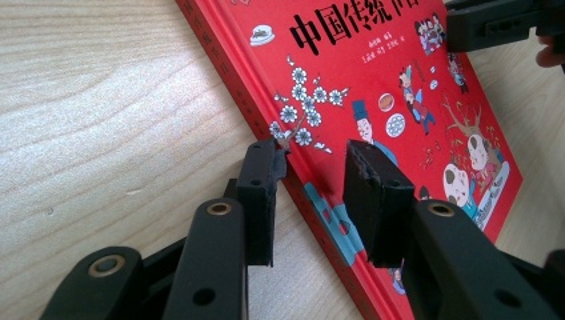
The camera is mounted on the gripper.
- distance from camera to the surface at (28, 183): 74 millimetres
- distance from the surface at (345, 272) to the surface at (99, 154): 95 millimetres
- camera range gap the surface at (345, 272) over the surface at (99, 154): 30 millimetres
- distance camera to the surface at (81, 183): 80 millimetres
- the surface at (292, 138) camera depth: 99 millimetres
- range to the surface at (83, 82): 84 millimetres
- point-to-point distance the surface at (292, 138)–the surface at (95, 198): 62 millimetres
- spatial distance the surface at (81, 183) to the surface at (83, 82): 30 millimetres
